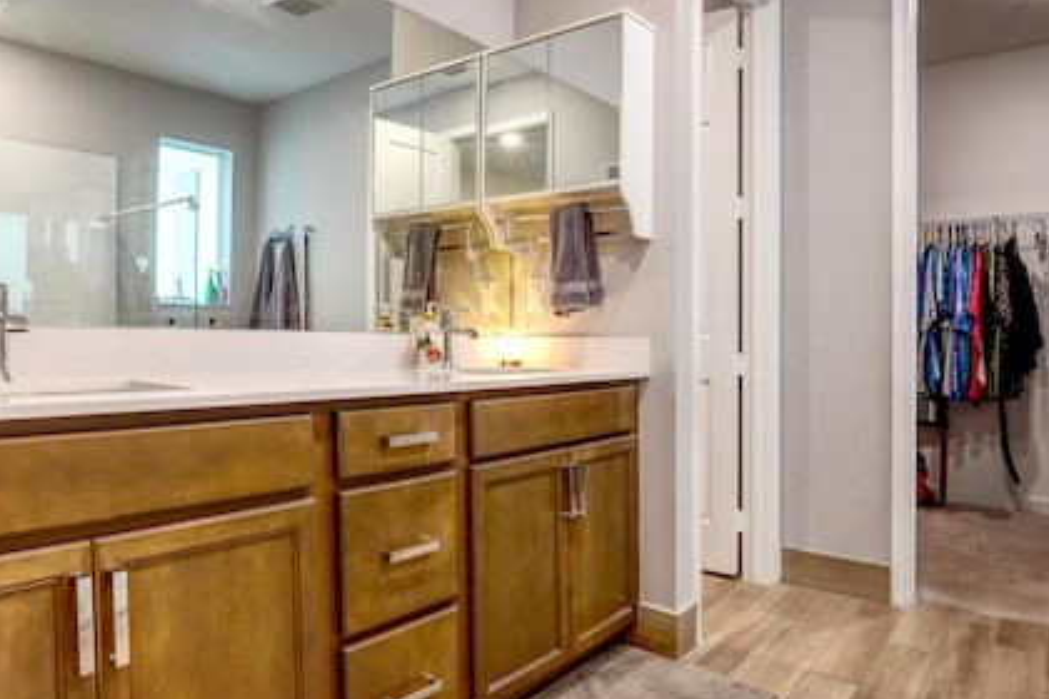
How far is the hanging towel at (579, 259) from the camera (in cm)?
236.1
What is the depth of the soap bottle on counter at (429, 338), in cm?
227.7
